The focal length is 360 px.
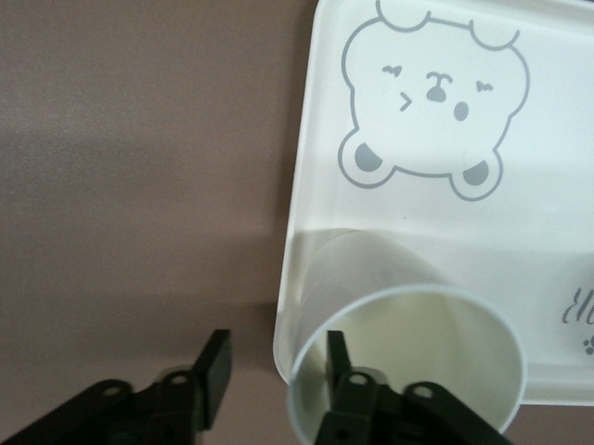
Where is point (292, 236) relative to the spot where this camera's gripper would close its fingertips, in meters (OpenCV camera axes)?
(0.007, -0.057, 0.017)

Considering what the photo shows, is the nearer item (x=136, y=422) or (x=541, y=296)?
(x=136, y=422)

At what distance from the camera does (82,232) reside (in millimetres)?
174

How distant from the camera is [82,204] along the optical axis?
0.565 feet

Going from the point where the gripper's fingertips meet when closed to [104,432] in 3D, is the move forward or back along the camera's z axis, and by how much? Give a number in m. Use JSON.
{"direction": "back", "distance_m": 0.062}

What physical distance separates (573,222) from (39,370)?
304 millimetres

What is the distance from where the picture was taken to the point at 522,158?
7.74 inches

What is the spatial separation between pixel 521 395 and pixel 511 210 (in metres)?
0.105

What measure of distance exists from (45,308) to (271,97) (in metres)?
0.154

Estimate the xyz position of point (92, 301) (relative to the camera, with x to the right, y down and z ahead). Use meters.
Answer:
(-0.105, 0.038, 0.181)

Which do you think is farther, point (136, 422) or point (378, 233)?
point (378, 233)

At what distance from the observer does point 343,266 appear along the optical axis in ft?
0.526

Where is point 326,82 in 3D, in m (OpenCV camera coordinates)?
(0.013, -0.070, 0.173)

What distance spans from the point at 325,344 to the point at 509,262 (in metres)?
0.123

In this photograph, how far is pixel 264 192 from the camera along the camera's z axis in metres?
0.183

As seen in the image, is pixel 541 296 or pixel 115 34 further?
pixel 541 296

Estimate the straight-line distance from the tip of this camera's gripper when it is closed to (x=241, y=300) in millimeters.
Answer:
41

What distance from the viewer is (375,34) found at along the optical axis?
173 millimetres

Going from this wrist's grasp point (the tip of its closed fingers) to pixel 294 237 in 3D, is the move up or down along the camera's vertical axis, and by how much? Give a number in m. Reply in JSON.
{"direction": "up", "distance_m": 0.056}

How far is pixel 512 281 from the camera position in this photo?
210 millimetres

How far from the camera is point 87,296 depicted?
18.0 centimetres

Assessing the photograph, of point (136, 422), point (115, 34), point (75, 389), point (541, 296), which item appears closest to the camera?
point (136, 422)

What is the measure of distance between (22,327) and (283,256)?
0.135 metres

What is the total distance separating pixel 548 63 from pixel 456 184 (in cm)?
7.9

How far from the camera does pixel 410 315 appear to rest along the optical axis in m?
0.181

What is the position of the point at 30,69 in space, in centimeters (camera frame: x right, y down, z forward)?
(-12.0, -7.0, 15.9)

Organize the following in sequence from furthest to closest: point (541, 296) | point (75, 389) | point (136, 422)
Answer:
point (541, 296) > point (75, 389) > point (136, 422)
